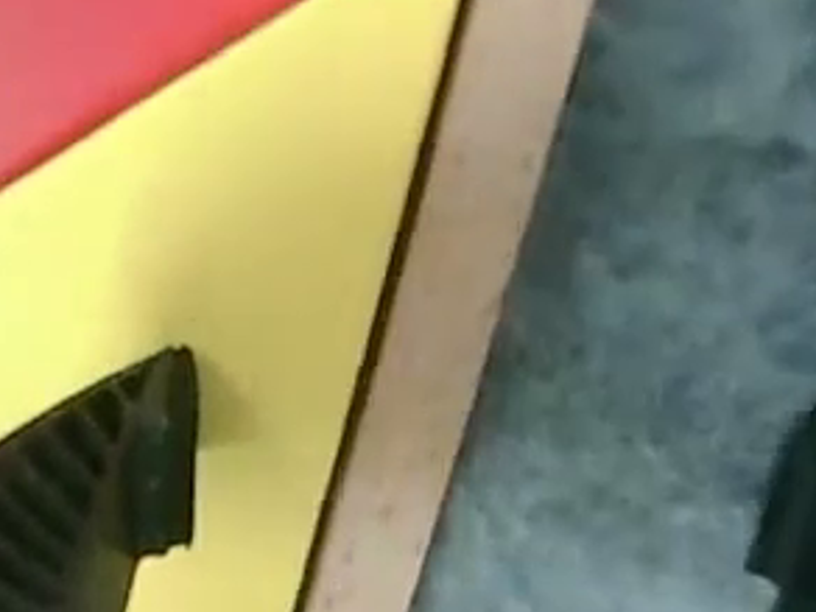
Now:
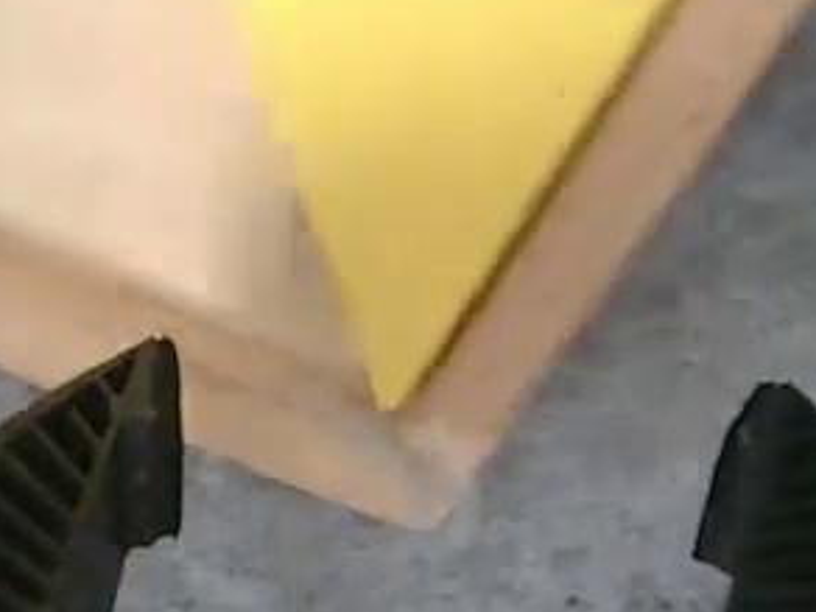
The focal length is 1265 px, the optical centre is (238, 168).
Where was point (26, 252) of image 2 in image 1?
out of view
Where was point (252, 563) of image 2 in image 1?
out of view
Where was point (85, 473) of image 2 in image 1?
on the gripper
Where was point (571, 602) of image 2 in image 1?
out of view
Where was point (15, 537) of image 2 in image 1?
on the gripper
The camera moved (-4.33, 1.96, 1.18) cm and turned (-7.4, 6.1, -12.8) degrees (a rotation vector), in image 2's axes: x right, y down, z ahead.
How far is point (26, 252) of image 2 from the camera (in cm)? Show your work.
Same point in image 1: out of view, so can't triangulate
Depth by eye ≈ 14.7 cm
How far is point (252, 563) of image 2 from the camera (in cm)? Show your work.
Same point in image 1: out of view, so can't triangulate
Depth by eye ≈ 16.1 cm
